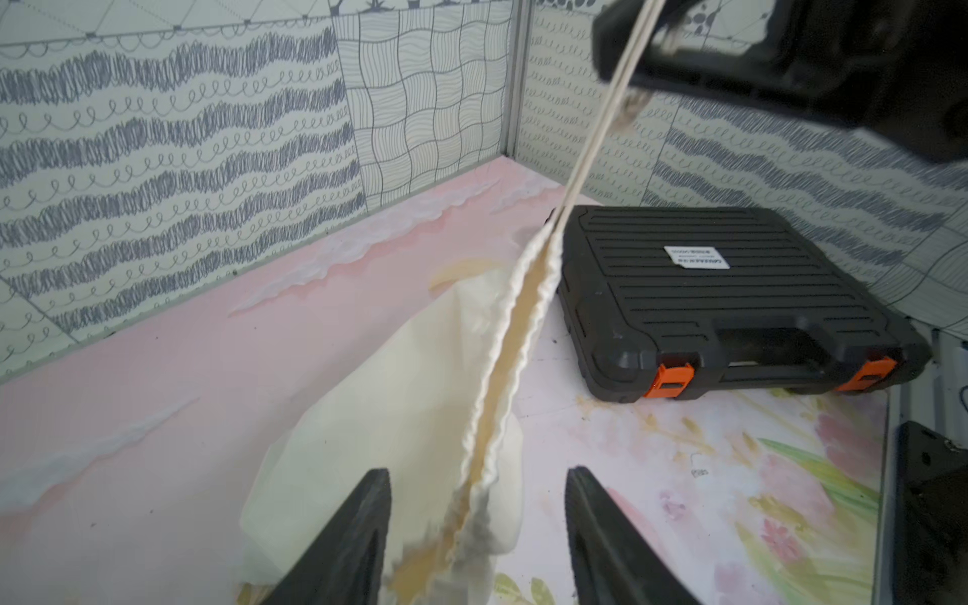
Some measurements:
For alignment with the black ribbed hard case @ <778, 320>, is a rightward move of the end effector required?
Yes.
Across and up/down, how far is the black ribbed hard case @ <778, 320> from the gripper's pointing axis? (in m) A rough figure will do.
Right by 0.33 m / down by 0.11 m.
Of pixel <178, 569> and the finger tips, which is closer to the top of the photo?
The finger tips.
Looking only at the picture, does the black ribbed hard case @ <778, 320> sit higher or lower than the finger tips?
Higher.
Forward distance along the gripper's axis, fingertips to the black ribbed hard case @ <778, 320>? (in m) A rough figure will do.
Approx. 0.26 m.
